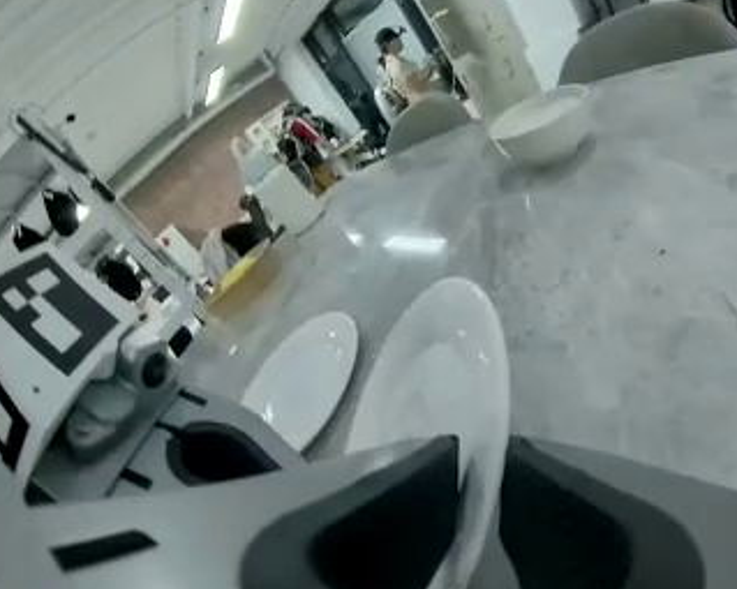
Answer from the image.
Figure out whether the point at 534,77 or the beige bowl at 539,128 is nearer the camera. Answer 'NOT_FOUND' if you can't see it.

beige bowl at 539,128

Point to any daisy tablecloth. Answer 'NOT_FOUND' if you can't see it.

NOT_FOUND

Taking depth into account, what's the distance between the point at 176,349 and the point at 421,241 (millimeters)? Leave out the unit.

1792

